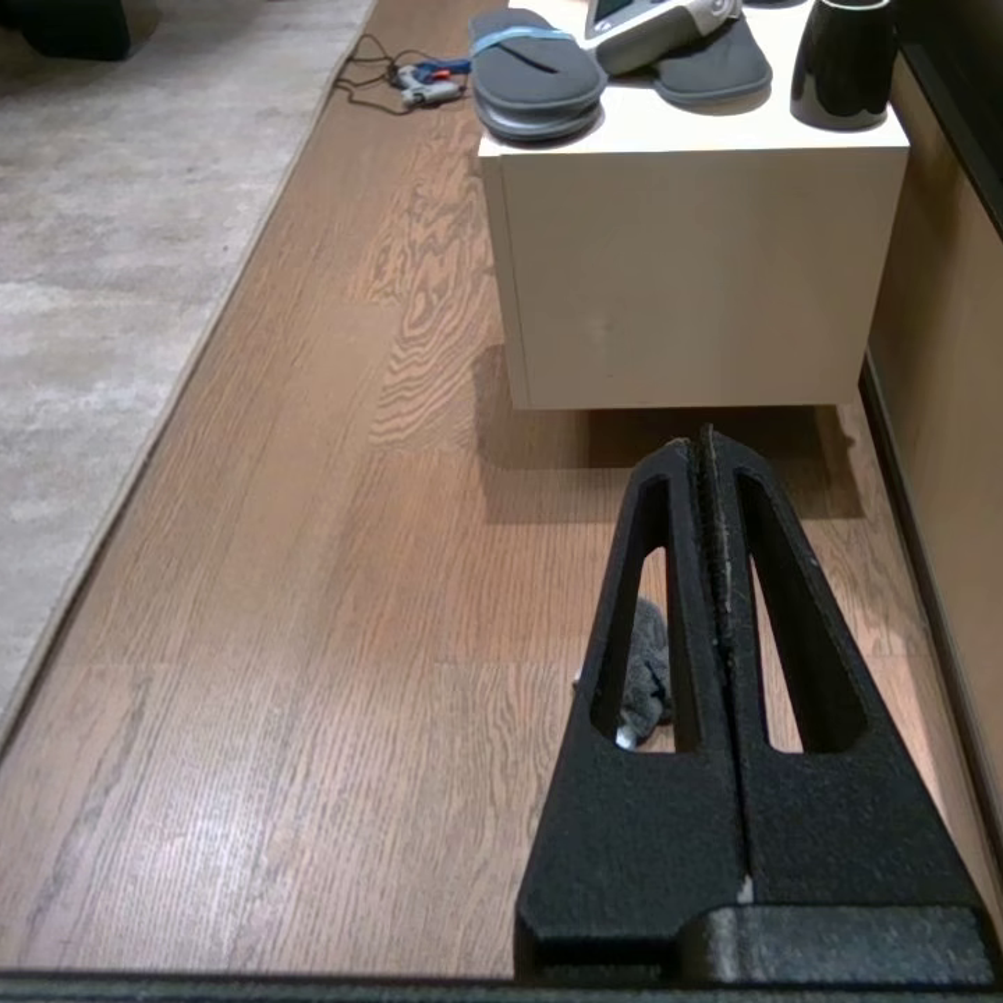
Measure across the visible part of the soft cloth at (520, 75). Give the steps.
Actual size ≈ 11.8 cm
Endpoints: (473, 77), (602, 72)
Size in the image = √((602 − 473)² + (77 − 72)²) = 129 px
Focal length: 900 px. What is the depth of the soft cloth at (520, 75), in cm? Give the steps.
Depth = focal length × actual size / size in the image = 900 × 11.8 / 129 = 82.3 cm
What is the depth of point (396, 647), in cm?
91.7
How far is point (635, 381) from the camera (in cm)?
96.9
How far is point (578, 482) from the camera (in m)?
1.072
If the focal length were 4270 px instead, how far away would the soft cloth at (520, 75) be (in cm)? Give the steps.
Depth = focal length × actual size / size in the image = 4270 × 11.8 / 129 = 390.6 cm
